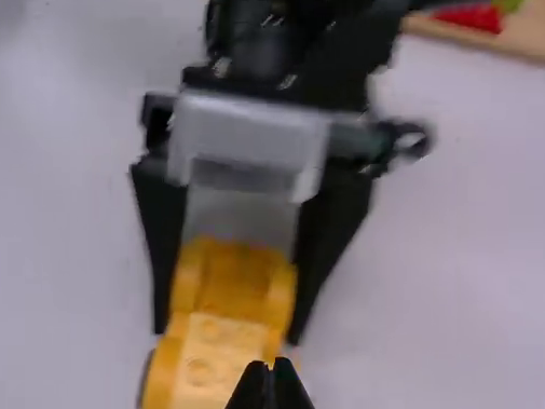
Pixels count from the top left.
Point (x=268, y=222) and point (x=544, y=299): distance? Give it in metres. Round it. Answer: The distance is about 0.17 metres.
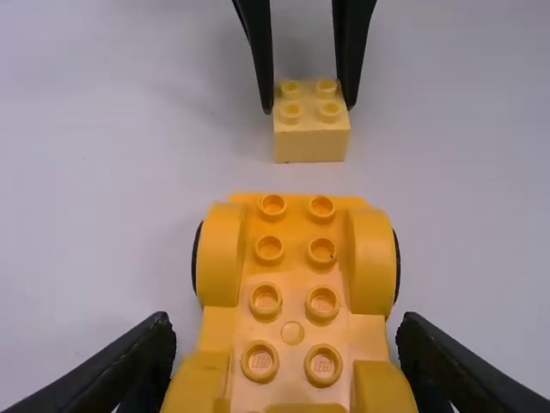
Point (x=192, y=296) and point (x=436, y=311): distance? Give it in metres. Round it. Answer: The distance is about 0.08 metres.
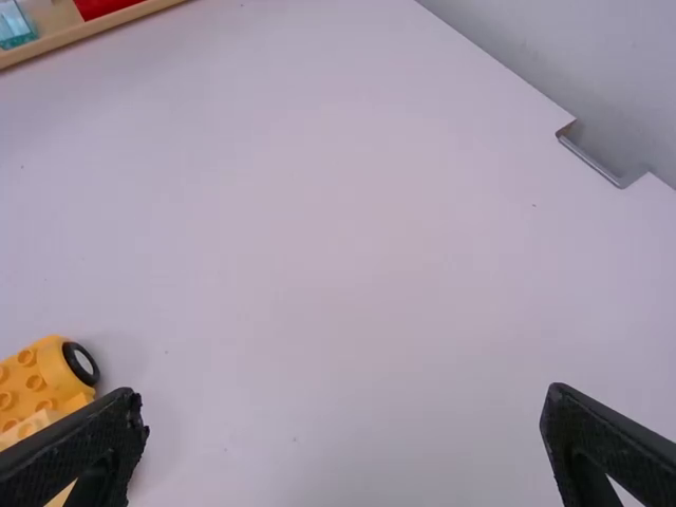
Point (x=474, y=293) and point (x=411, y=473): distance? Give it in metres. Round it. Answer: The distance is about 0.11 metres.
